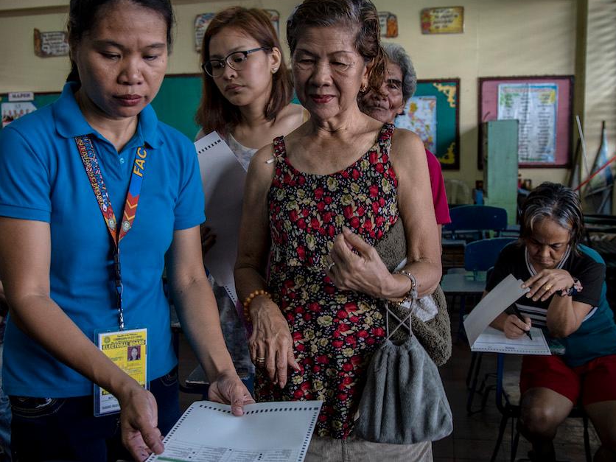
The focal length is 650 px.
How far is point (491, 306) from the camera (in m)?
2.297
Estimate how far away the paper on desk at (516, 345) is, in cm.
240.4
